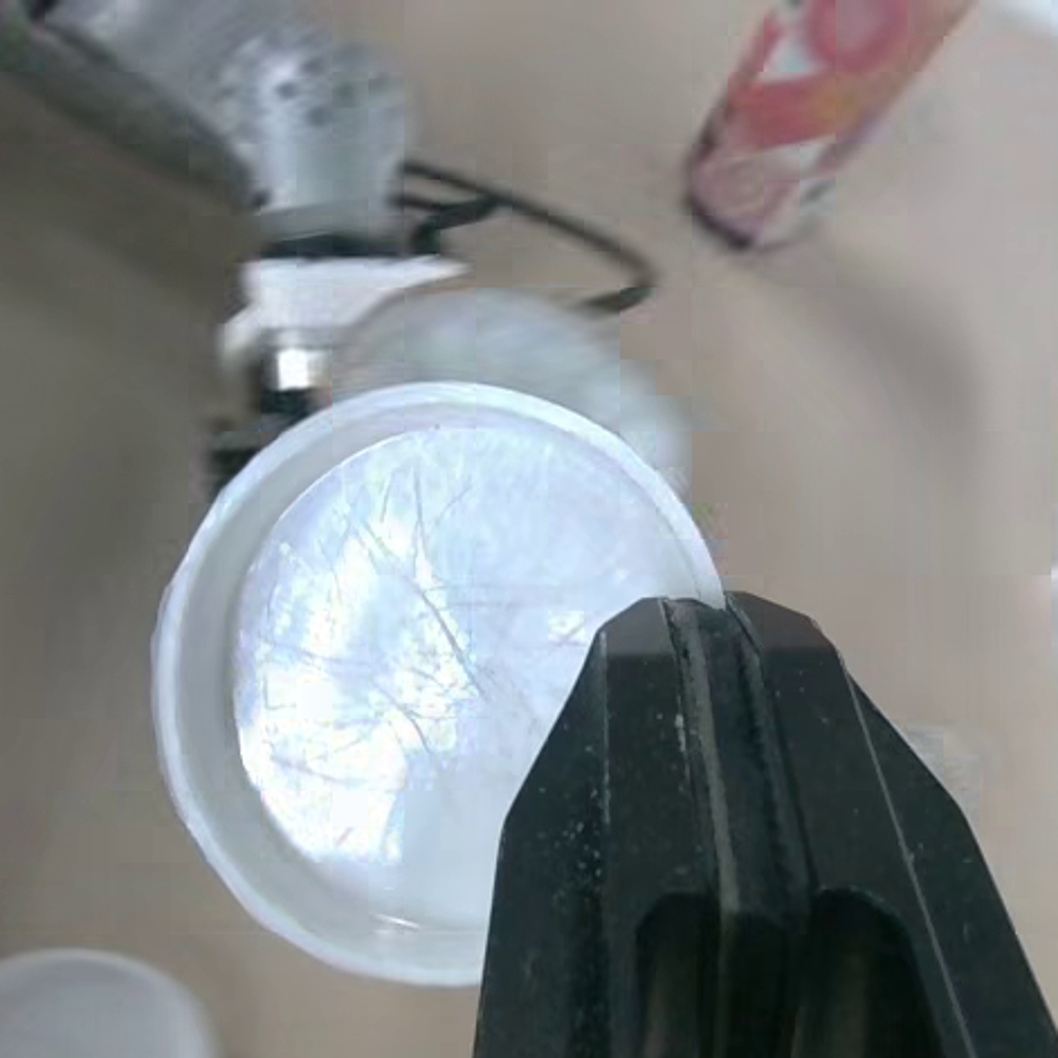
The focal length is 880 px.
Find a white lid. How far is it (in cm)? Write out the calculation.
Position in the image: (387, 605)
Opposite edges: (244, 902), (562, 409)
Span in pixels = sqrt((562 - 244)**2 + (902 - 409)**2) = 587 px
Real span ~ 6.9 cm
Depth = focal length * real span / span in pixels = 880 * 6.9 / 587 = 10.3 cm
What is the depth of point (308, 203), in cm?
26.0
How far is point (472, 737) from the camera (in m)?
0.111
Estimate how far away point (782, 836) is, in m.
0.061
